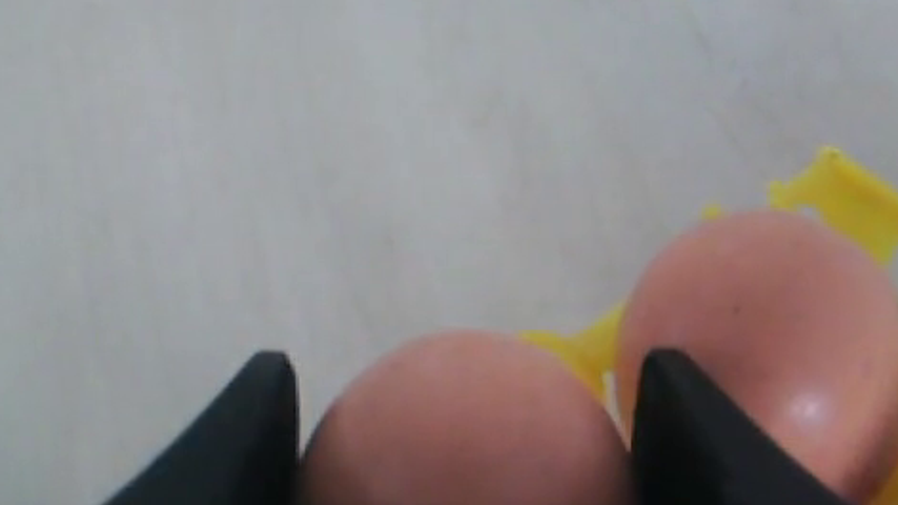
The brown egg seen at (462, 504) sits 2.9 cm from the gripper's fingertips.
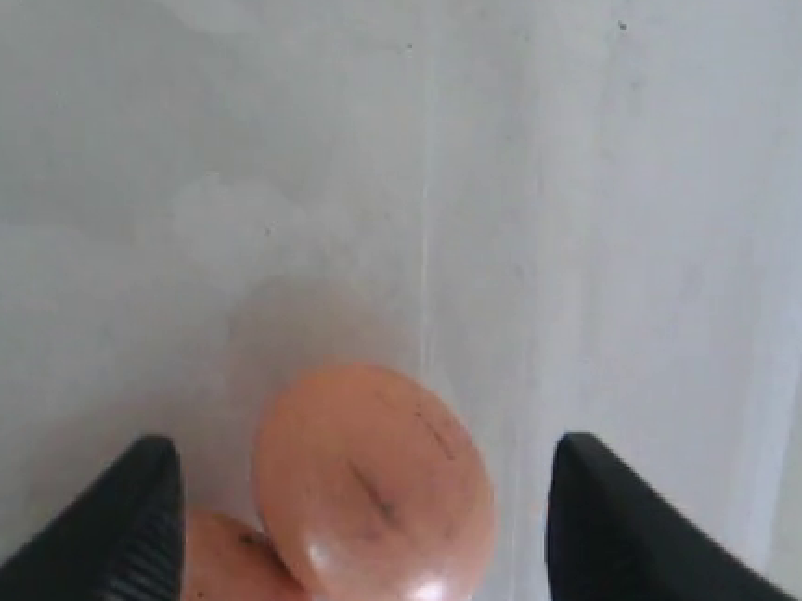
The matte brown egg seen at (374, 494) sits 4.5 cm from the gripper's fingertips.
